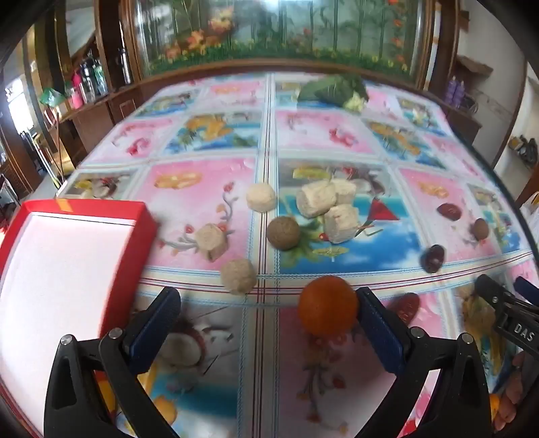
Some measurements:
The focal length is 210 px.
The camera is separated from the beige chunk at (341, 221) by 12.9 centimetres.
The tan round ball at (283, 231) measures 2.2 centimetres across.
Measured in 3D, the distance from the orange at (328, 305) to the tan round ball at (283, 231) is 5.6 centimetres.
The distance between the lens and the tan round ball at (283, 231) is 13.1 centimetres.
